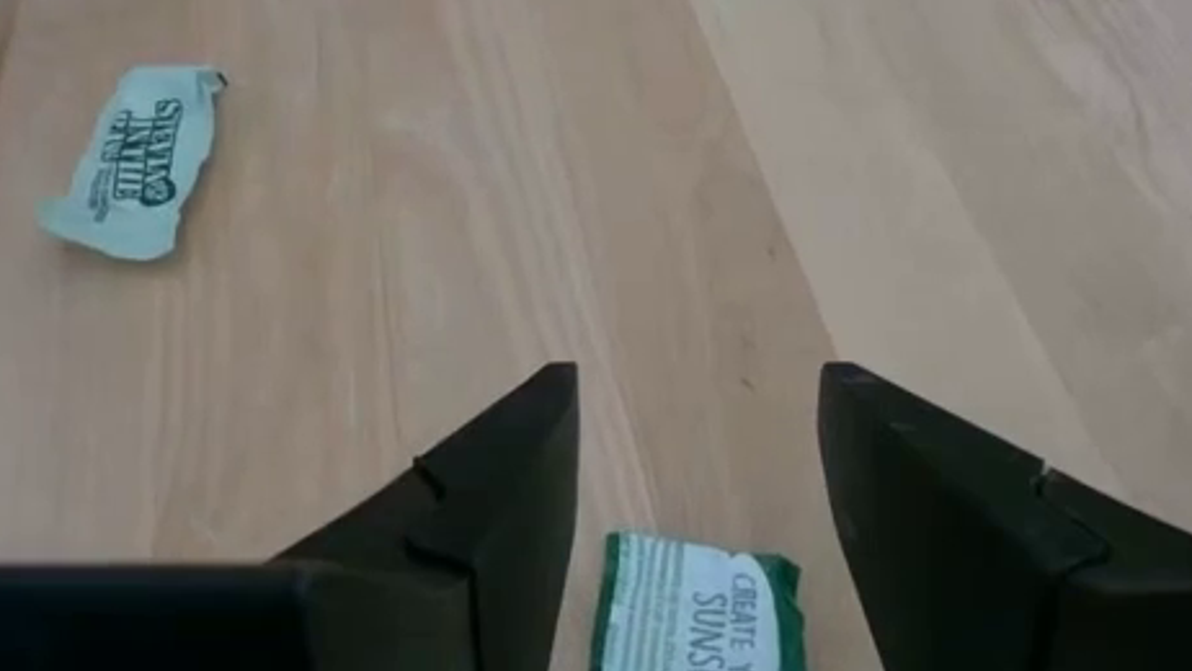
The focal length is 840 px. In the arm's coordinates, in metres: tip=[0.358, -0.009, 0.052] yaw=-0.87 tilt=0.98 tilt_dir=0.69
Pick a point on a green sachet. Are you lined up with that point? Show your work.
Green sachet: at (695, 623)
Going straight down, the gripper lands at: (669, 533)
Offset right in the picture ≈ 0.004 m
Offset up in the picture ≈ -0.015 m
Picture right, in the arm's axes = (cos(yaw), sin(yaw)) = (cos(-0.87), sin(-0.87)) = (0.645, -0.764)
Picture up, in the arm's axes = (-sin(yaw), cos(yaw)) = (0.764, 0.645)
Move = offset right × picture right + offset up × picture up = 0.004 × (0.645, -0.764) + (-0.015) × (0.764, 0.645) = (-0.009, -0.013) m
Goal = tip + move = (0.358, -0.009) + (-0.009, -0.013) = (0.349, -0.022) m
Distance to move = √((-0.009)² + (-0.013)²) = 0.016 m
Lined up (within 0.02 m)? 0.016 < 0.02, so yes
